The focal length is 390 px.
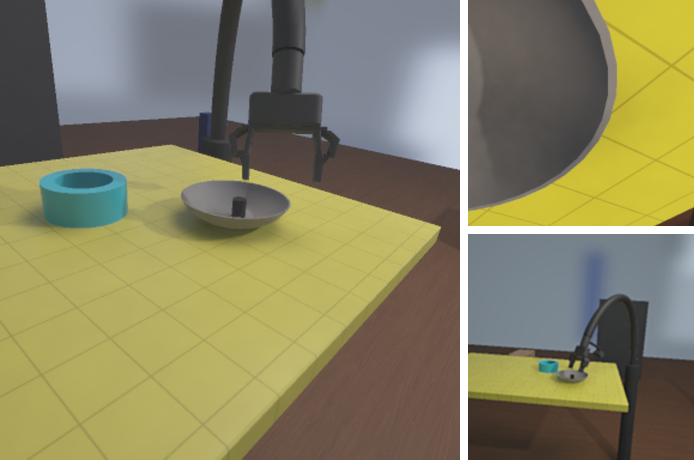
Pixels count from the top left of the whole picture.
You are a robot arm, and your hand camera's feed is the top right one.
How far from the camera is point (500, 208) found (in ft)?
0.869

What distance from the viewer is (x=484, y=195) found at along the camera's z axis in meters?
0.191

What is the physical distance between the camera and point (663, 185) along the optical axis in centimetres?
26.5

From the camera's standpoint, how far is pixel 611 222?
0.301 meters

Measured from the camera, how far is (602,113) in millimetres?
148
